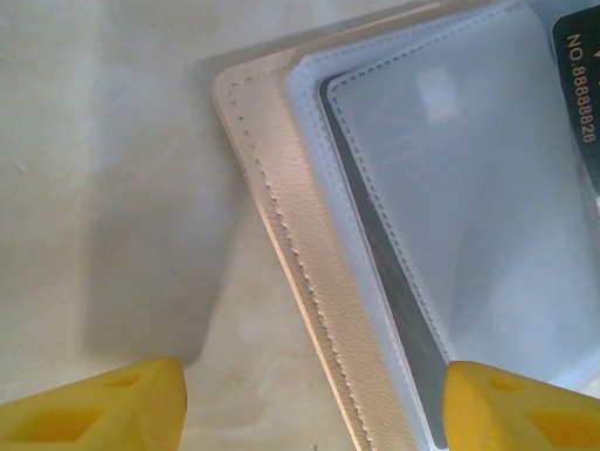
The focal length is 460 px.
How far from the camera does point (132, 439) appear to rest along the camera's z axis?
0.07m

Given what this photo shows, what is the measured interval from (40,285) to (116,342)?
1.9 cm

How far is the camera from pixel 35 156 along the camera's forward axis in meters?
0.09

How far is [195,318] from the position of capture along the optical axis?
100 millimetres

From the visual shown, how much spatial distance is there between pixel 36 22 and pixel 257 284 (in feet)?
0.23

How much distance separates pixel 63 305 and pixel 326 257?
5.4 cm

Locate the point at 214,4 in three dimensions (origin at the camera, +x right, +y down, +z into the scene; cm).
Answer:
(-1.8, -4.8, 9.8)

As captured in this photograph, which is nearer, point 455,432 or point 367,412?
point 455,432

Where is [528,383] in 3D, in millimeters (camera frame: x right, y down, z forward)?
(40, 27, 79)

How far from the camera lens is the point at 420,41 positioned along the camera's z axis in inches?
3.76

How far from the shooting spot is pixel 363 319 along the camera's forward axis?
0.332ft

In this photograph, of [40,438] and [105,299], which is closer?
[40,438]

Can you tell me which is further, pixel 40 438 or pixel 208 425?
pixel 208 425

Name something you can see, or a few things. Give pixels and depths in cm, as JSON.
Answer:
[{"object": "table", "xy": [61, 106], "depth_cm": 9.2}]

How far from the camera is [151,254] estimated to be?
9.7 centimetres

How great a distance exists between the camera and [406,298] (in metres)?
0.10

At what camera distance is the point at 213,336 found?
0.10 meters

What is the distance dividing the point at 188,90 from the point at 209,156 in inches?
0.57
